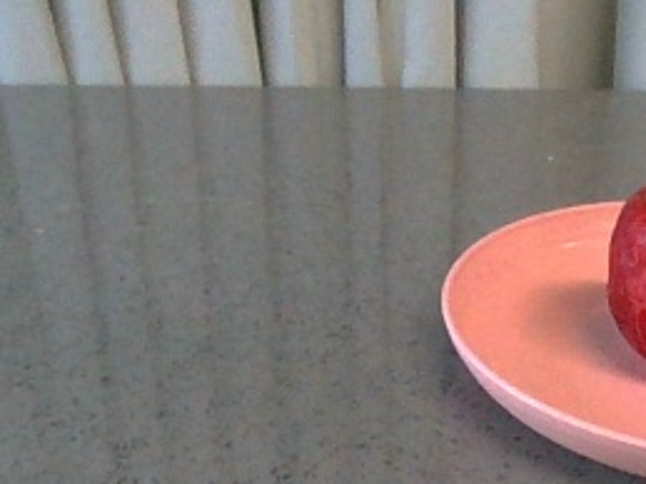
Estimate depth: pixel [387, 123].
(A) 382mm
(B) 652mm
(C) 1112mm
(B)
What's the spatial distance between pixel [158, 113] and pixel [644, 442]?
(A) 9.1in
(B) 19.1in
(B)
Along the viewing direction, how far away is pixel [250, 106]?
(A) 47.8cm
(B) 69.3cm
(B)
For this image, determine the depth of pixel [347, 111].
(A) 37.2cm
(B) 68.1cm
(B)
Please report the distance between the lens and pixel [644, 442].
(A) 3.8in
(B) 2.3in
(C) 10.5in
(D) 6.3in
(C)
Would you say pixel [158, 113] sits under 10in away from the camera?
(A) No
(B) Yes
(A)
